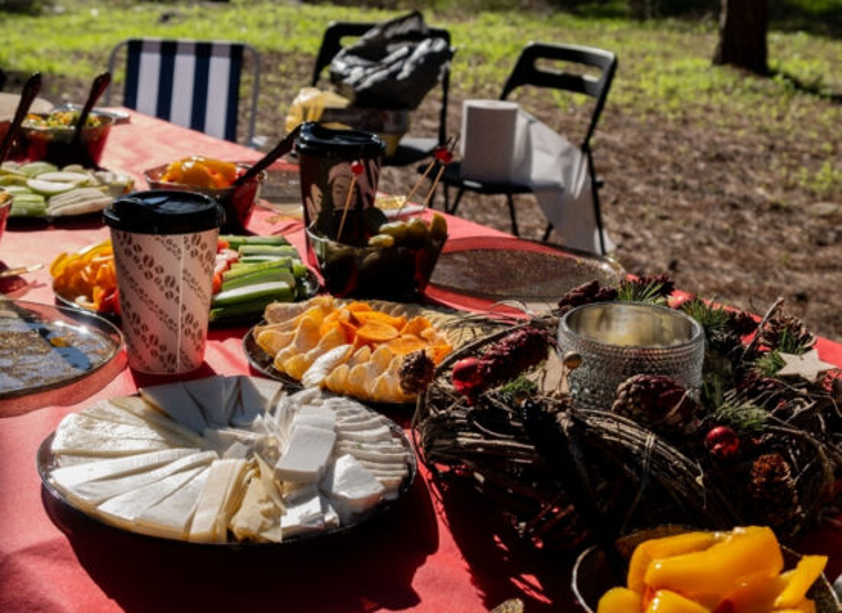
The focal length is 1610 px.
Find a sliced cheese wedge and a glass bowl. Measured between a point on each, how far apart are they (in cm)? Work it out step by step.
Sliced cheese wedge: pixel (132, 481), depth ≈ 106.9 cm
Glass bowl: pixel (628, 348), depth ≈ 108.4 cm
Difference across the image ≈ 34.2 cm
Depth difference = 108.4 − 106.9 = 1.5 cm
Distance = √(difference across the image² + depth difference²) = √(34.2² + 1.5²) = 34.2 cm
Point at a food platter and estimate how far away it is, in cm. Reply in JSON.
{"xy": [205, 448], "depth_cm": 114.1}
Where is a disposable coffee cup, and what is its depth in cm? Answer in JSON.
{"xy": [164, 276], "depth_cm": 127.9}
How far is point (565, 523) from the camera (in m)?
1.044
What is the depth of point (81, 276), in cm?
149.8
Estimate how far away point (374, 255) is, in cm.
151.1
